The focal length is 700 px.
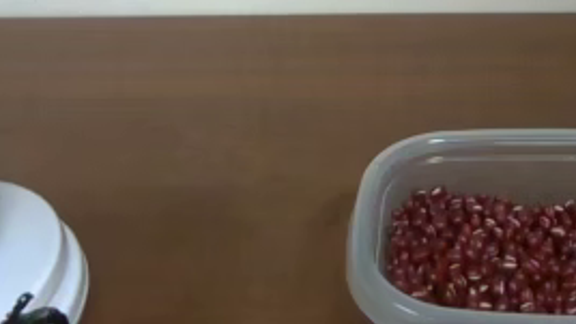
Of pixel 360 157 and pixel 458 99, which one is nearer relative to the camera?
pixel 360 157

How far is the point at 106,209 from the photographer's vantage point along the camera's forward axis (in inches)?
16.66

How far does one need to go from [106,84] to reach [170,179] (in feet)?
0.477

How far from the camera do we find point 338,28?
0.594m

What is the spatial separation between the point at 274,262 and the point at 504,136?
5.32 inches

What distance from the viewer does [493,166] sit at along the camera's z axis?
1.000 feet

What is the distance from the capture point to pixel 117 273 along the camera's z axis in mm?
377

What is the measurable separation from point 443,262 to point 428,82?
252 mm

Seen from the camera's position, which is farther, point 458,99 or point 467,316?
point 458,99

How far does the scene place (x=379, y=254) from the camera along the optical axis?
0.869ft

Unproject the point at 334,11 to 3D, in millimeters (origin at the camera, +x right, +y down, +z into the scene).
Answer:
(42, -135, 620)

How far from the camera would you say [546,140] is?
299 millimetres

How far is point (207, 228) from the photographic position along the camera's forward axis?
397mm

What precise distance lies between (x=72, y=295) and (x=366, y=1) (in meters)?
0.377

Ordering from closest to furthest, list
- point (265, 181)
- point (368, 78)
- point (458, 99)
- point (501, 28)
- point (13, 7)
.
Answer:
point (265, 181)
point (458, 99)
point (368, 78)
point (501, 28)
point (13, 7)

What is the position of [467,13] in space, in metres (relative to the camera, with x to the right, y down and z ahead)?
(0.159, -0.131, 0.595)

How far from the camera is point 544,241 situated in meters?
0.290

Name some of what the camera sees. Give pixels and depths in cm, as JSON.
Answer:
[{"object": "tub", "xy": [574, 146], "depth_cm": 29.5}, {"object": "scale", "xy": [29, 258], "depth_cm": 33.3}]
